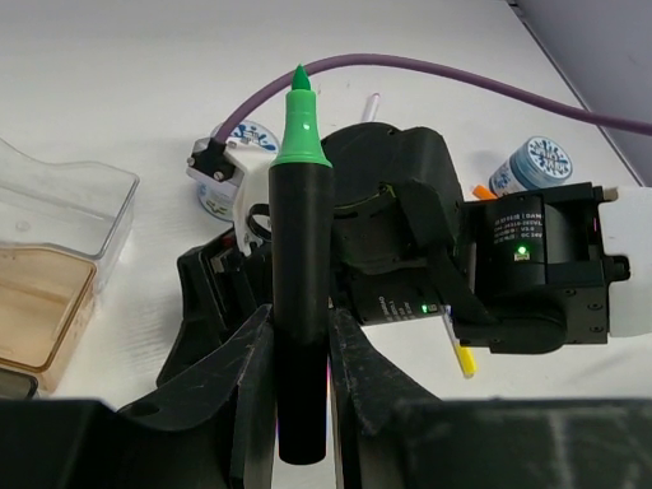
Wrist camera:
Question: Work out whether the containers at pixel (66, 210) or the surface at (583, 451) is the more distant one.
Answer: the containers at pixel (66, 210)

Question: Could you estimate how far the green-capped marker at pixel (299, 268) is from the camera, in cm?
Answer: About 12.0 centimetres.

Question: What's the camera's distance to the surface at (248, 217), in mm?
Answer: Roughly 293 millimetres.

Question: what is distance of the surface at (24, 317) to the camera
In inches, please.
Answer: Roughly 14.3 inches.

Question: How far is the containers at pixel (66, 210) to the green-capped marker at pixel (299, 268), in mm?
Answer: roughly 363 millimetres

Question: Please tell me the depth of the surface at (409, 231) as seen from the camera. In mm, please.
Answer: The depth is 238 millimetres.

